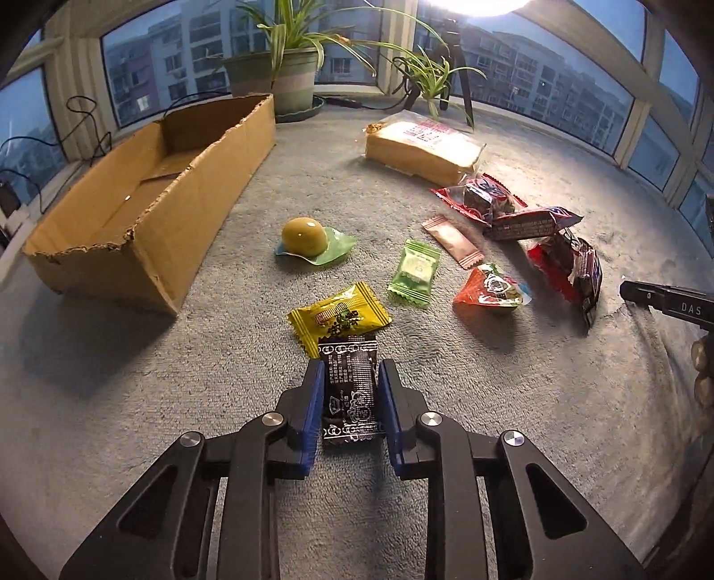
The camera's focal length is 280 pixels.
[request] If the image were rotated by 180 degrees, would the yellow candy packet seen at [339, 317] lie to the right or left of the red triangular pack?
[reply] Right
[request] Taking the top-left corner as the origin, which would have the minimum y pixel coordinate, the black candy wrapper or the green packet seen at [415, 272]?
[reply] The green packet
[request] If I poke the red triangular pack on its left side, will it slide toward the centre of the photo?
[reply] No
